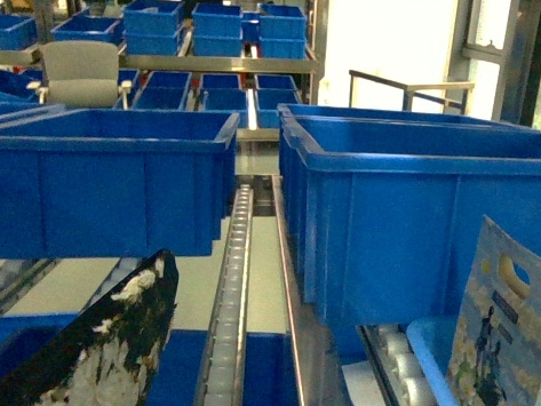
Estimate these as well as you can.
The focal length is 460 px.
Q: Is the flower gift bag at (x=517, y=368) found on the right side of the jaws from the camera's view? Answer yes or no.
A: yes
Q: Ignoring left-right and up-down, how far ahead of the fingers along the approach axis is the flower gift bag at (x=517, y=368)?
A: 0.106 metres
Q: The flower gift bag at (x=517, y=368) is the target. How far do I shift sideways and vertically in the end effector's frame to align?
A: right 0.109 metres, down 0.193 metres
